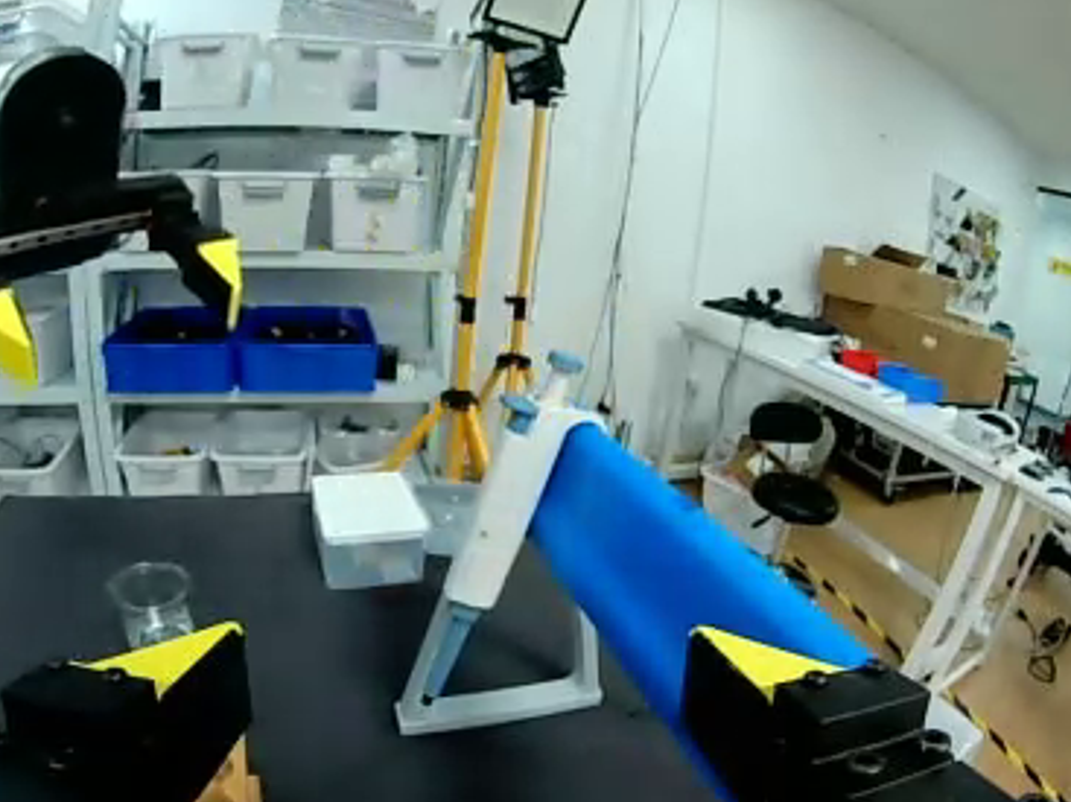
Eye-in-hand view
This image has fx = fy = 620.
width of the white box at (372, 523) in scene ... 10 cm.
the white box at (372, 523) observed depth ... 59 cm.
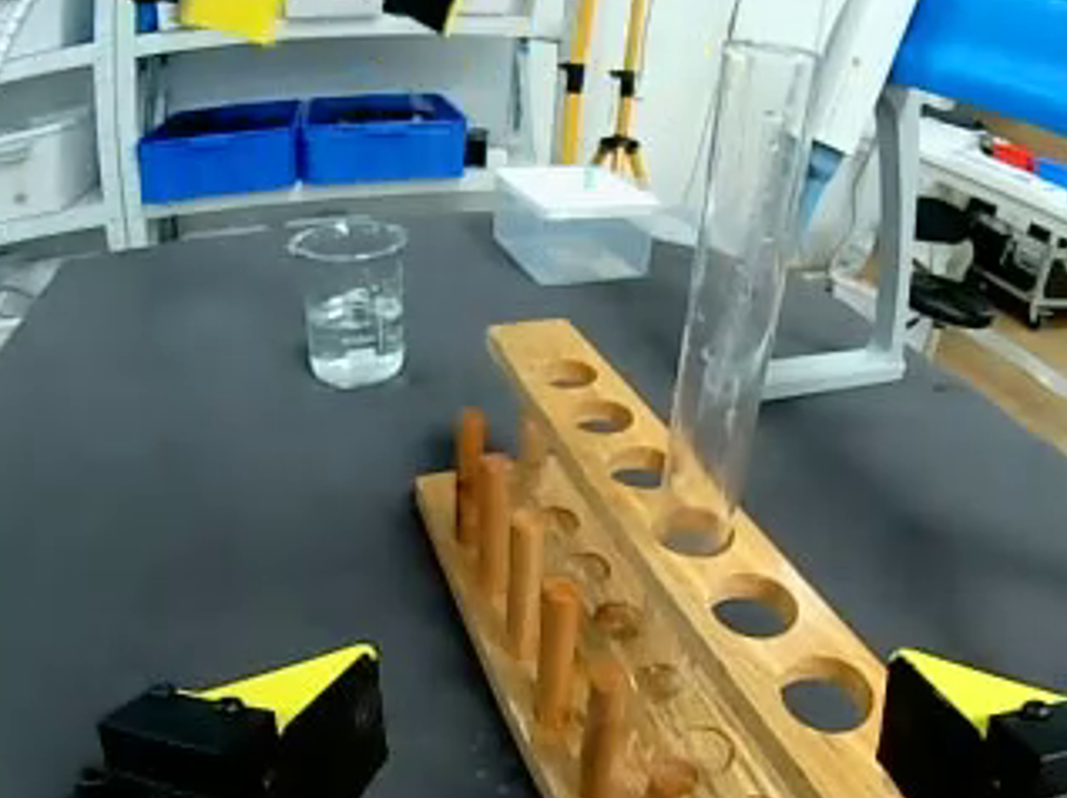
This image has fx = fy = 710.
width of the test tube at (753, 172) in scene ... 2 cm.
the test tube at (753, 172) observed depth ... 14 cm.
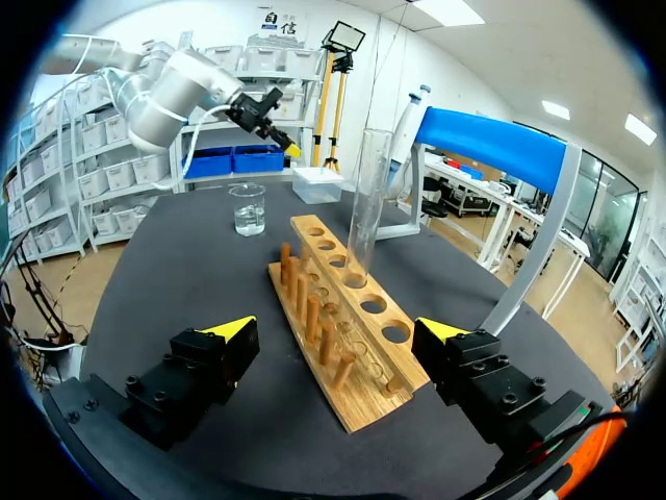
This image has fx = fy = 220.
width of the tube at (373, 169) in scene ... 2 cm.
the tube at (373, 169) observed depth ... 14 cm.
